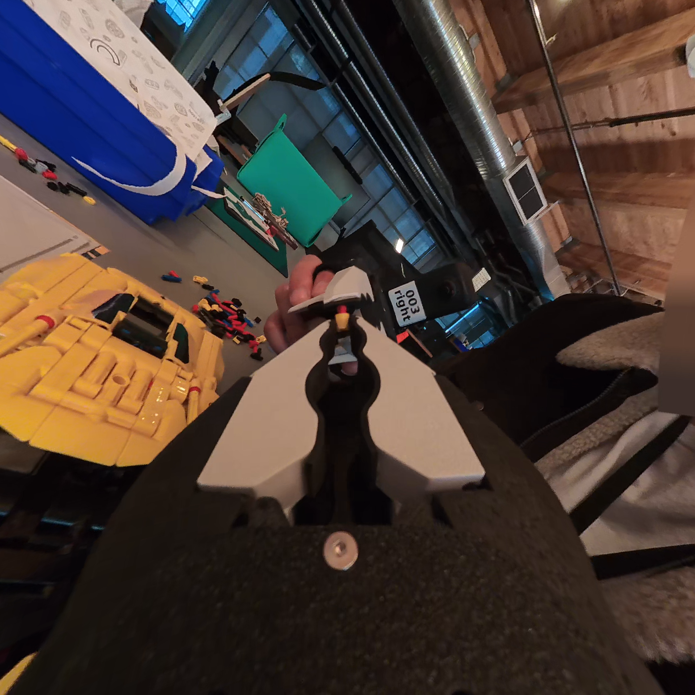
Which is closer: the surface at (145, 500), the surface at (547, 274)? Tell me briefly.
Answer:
Going with the surface at (145, 500).
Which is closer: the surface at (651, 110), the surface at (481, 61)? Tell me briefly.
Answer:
Going with the surface at (651, 110).
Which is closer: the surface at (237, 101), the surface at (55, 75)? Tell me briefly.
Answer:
Going with the surface at (55, 75).
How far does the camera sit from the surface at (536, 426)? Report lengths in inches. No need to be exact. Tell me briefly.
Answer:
About 11 inches.
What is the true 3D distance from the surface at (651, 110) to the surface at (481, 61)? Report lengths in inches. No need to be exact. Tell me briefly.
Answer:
71 inches
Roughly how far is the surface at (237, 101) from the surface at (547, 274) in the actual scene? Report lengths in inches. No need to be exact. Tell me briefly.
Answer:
Somewhere around 175 inches.
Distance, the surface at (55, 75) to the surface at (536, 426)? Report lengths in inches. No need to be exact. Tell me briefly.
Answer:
Straight line: 23 inches.
